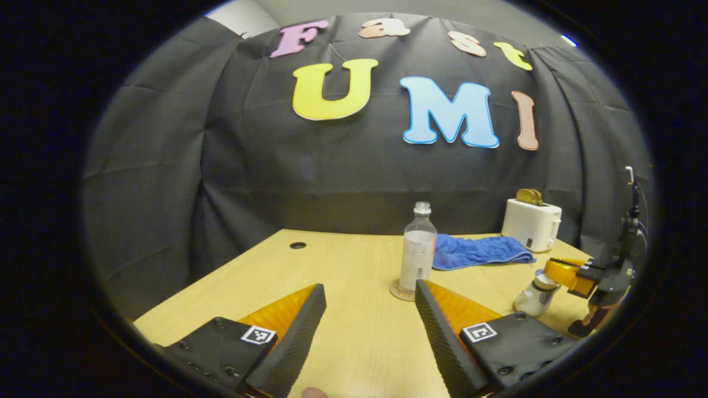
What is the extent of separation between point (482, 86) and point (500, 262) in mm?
741

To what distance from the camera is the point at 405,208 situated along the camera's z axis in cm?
67.9

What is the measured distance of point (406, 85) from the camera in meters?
0.58

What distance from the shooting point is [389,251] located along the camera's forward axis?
0.57 meters

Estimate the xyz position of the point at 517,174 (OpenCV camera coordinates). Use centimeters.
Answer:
(65.3, -11.7, 55.9)

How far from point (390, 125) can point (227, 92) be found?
0.88 metres

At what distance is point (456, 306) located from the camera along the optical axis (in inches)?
3.36

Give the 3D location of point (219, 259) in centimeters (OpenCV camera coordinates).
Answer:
(-75.6, 37.3, 82.8)

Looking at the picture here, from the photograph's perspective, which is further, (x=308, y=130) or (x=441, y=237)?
(x=308, y=130)

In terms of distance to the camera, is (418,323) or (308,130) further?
(308,130)

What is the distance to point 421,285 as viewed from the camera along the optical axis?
12.2cm

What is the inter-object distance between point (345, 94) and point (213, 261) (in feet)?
3.80

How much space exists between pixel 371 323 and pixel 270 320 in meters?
0.27

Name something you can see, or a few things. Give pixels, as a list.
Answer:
- teapot [538, 296]

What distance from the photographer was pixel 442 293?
10.4 centimetres

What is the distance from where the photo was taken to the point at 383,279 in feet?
1.38

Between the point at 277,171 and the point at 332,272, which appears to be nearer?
the point at 332,272

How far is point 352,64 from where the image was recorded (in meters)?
0.59
